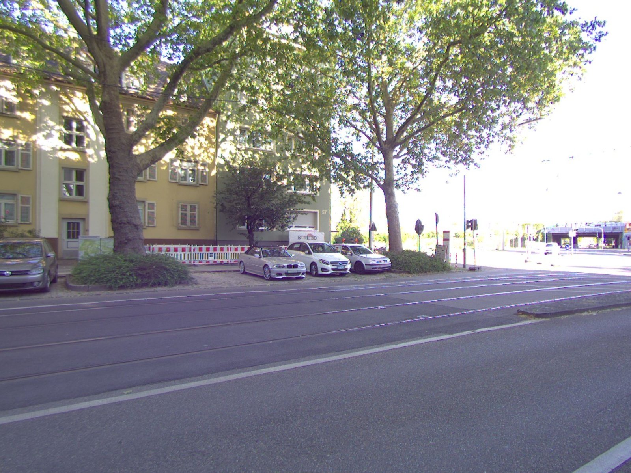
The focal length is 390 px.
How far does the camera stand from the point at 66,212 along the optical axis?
75.0 feet

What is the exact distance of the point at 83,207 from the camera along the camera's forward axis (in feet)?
76.6

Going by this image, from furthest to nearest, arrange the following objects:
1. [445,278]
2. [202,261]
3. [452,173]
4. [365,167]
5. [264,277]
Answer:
[452,173]
[365,167]
[202,261]
[264,277]
[445,278]

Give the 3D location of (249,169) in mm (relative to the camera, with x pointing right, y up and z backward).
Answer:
(-4358, 4257, -25723)

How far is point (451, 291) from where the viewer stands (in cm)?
1087

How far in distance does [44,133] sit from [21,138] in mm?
1130

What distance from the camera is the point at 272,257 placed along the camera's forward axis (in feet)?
52.5

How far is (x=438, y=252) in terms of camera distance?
21.8m

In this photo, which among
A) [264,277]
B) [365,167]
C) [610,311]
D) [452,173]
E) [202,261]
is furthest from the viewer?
[452,173]

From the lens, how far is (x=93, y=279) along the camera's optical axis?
12.3 m

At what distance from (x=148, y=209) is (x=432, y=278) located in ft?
62.2

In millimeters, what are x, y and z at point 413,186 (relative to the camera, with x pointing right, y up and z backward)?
(6483, 3185, -25656)

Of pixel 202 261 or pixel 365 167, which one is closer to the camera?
pixel 202 261

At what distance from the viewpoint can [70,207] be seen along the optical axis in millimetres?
23002

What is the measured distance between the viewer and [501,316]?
7.32 metres

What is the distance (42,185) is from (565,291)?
25750 mm

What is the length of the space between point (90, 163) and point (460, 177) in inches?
897

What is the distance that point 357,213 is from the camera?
6694cm

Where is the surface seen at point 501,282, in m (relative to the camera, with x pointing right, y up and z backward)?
(6.46, -1.53, -13.53)

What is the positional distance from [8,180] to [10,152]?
1.69m

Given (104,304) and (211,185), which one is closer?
(104,304)

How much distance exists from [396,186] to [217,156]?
42.0ft

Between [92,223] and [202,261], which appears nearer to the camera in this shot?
[202,261]
